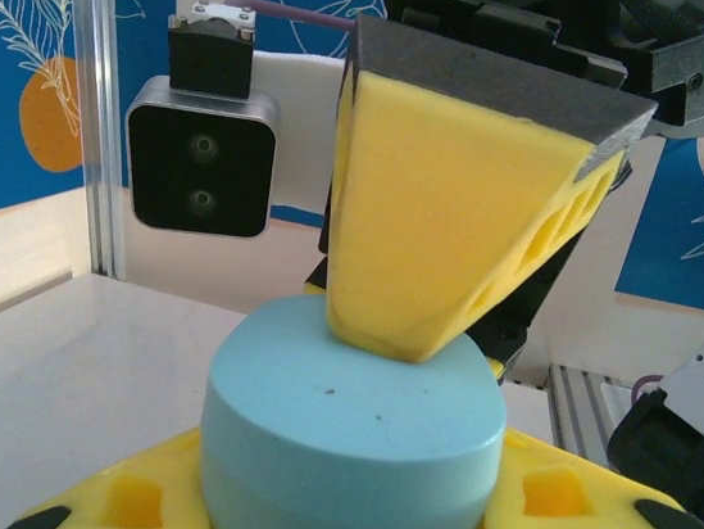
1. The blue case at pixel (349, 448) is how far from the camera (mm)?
57
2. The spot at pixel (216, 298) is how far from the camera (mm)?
834
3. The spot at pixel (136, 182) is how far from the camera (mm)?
148
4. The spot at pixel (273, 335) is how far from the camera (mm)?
77
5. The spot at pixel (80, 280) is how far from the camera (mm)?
763
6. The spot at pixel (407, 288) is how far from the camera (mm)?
68
